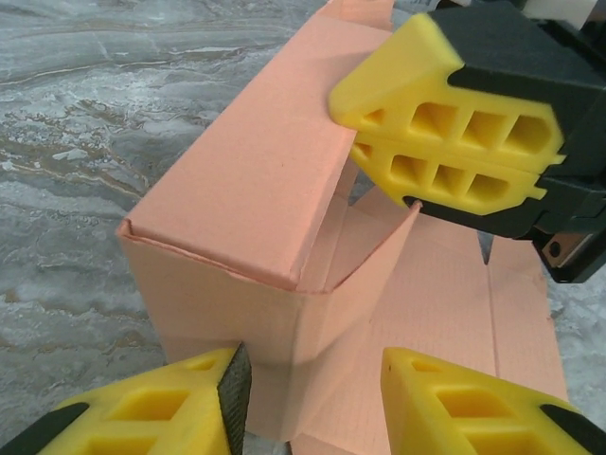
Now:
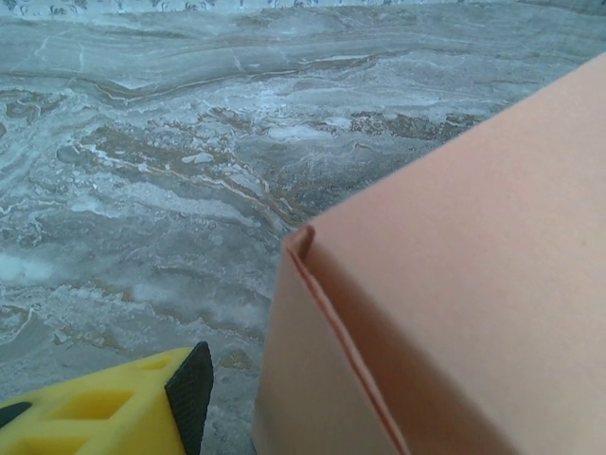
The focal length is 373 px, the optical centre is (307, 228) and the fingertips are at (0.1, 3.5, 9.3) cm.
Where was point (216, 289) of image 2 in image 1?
[105, 281]
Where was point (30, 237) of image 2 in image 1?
out of view
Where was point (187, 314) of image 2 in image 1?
[79, 306]
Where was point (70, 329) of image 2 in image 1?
out of view
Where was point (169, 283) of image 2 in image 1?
[55, 281]
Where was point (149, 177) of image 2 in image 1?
[17, 176]
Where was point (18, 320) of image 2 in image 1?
out of view
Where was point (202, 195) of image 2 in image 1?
[80, 193]
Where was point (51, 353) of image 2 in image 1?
out of view
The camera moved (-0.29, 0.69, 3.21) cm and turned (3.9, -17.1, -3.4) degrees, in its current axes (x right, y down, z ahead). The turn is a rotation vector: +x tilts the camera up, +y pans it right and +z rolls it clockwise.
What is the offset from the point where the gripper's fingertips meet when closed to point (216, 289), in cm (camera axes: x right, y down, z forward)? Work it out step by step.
Same point in image 1: (105, 281)
Lens distortion: small, but there's too little parallax to triangulate reliably
Depth ~ 15.2 cm
Right of the camera = (x - centre x) * depth / focal length = (216 - 307) * 15.2 / 373 = -3.7 cm
Down from the camera = (y - centre y) * depth / focal length = (289 - 228) * 15.2 / 373 = 2.5 cm
Offset = (right, down, depth) - fingertips = (-3.7, 2.5, 15.2) - (0.1, 3.5, 9.3) = (-3.8, -1.0, 5.9) cm
Between the fingers? no
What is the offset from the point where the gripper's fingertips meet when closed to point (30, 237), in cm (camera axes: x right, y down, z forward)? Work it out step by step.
Same point in image 1: out of view, so can't triangulate
Depth ~ 15.8 cm
Right of the camera ~ -11.9 cm
Down from the camera ~ 0.4 cm
Offset = (right, down, depth) - fingertips = (-11.9, 0.4, 15.8) - (0.1, 3.5, 9.3) = (-12.0, -3.1, 6.5) cm
Between the fingers? no
